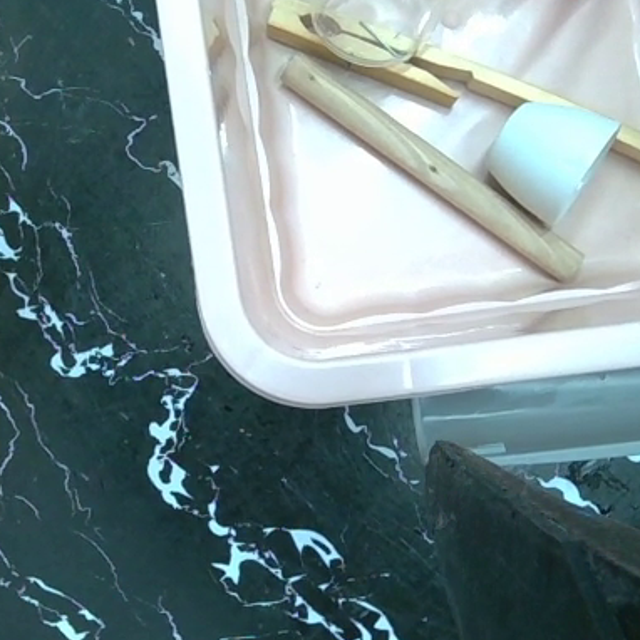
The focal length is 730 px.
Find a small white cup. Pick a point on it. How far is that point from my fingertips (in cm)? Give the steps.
Where the fingertips would meet: at (208, 450), depth ≈ 14.9 cm
Small white cup: at (550, 146), depth ≈ 28.1 cm
Ahead = object depth - fingertip depth = 28.1 - 14.9 = 13.2 cm
Right of the fingertips ≈ 13.1 cm
Down from the fingertips ≈ -10.2 cm
Distance = √(ahead² + right² + down²) = √(13.2² + 13.1² + (-10.2)²) = 21.2 cm
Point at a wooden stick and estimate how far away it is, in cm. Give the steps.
Position in the image: (372, 126)
Edges: (287, 65), (578, 272)
Apparent size = √((578 - 287)² + (272 - 65)²) = 357 px
Real size ≈ 15.3 cm
Depth = focal length · real size / apparent size = 730 · 15.3 / 357 = 31.3 cm
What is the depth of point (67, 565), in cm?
35.2
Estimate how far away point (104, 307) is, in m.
0.342
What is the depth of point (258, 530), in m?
0.340
